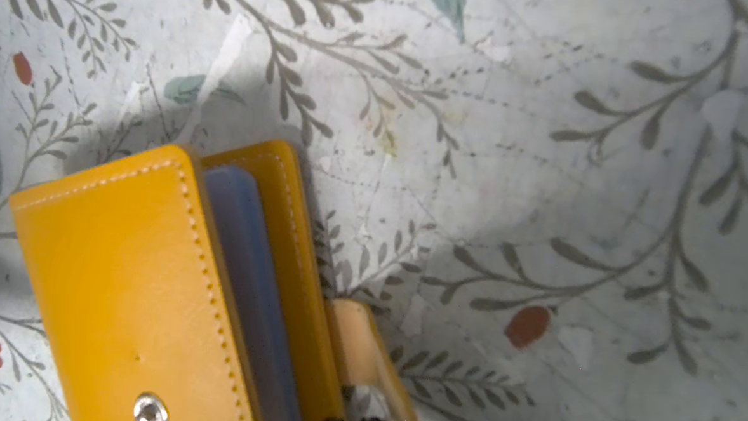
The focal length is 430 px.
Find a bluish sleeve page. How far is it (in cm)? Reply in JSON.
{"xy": [258, 272], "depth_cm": 9.6}
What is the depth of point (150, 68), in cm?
11.7
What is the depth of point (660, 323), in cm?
9.0
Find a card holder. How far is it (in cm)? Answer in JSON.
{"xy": [118, 230], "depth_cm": 9.0}
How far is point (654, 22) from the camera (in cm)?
8.4
